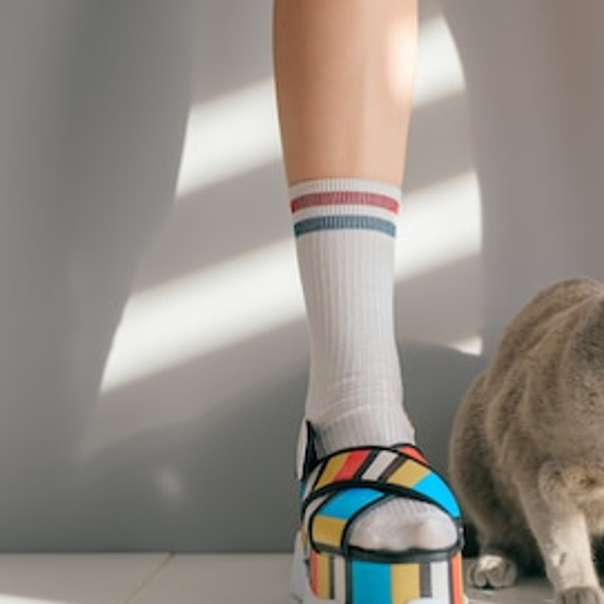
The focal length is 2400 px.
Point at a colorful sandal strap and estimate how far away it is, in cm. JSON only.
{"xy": [366, 491], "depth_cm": 170.2}
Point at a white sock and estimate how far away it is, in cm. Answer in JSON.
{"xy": [357, 339], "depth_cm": 179.3}
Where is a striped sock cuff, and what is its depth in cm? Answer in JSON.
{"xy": [344, 206], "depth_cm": 180.5}
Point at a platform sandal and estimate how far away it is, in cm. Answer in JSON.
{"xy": [364, 571], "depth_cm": 166.0}
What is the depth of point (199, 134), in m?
2.051
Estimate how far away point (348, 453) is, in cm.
175.0
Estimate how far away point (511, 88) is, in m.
2.069
